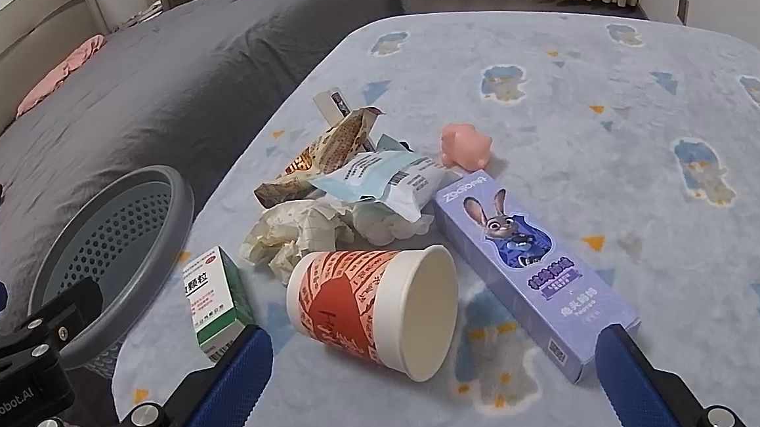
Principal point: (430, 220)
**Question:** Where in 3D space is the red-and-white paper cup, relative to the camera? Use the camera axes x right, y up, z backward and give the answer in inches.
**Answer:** (-1.1, -1.4, -7.4)

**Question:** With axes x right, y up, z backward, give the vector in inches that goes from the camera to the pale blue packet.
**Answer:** (-1.3, 1.2, -9.9)

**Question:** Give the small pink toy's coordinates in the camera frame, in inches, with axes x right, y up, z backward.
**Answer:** (1.0, 2.6, -12.5)

